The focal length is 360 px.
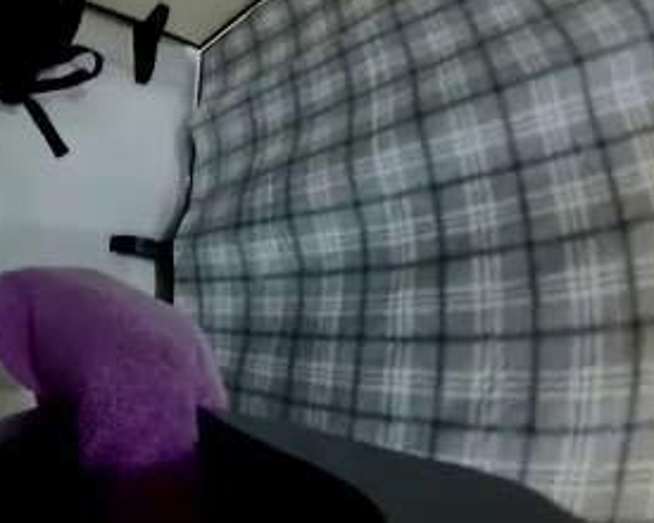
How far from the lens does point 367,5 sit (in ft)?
1.568

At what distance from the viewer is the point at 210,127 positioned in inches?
23.63

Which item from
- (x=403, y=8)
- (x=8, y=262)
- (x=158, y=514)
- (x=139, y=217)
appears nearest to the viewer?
(x=158, y=514)

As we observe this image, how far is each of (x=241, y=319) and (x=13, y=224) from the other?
366 millimetres

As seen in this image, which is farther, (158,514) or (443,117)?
(443,117)

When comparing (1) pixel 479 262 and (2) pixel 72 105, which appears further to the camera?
(2) pixel 72 105

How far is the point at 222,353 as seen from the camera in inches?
20.06

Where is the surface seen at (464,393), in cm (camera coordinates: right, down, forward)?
(13.1, 11.8, 35.0)

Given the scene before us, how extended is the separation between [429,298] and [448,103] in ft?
0.644

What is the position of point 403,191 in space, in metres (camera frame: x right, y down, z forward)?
(0.084, -0.074, 0.414)

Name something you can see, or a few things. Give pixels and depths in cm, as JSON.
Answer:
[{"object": "purple cloth", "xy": [101, 369], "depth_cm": 6.8}]

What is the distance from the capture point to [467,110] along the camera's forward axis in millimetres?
376

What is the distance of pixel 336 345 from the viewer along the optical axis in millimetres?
431

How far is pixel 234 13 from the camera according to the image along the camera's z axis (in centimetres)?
63.2

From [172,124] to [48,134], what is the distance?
26.3 centimetres

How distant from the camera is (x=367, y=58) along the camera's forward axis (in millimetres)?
458

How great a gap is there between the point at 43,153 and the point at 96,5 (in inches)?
13.62

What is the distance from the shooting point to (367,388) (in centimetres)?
39.9
